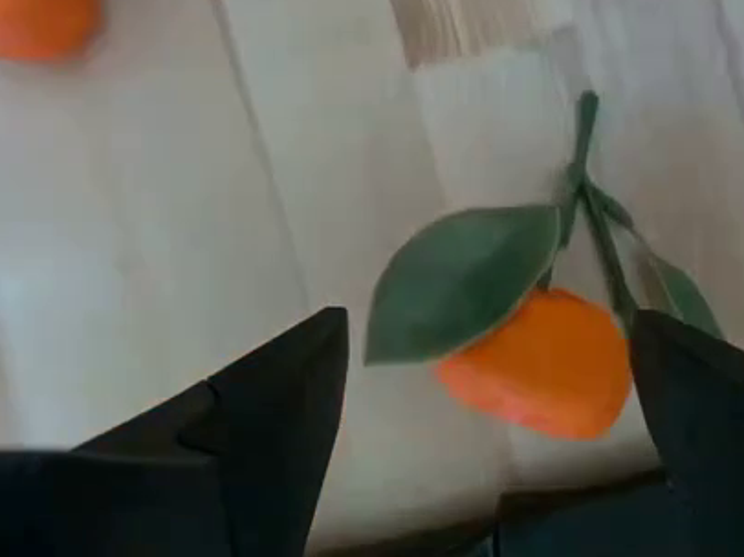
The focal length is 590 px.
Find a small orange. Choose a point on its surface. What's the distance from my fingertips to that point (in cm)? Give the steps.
Where the fingertips would meet: at (494, 330), depth ≈ 10.9 cm
Small orange: at (541, 374), depth ≈ 12.9 cm
Ahead = object depth − fingertip depth = 12.9 − 10.9 = 2.0 cm
Right of the fingertips ≈ 1.2 cm
Down from the fingertips ≈ 1.3 cm
Straight-line distance = √(ahead² + right² + down²) = √(2.0² + 1.2² + 1.3²) = 2.7 cm
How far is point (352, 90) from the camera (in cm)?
15.9
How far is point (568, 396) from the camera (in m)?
0.130
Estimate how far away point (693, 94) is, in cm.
15.0
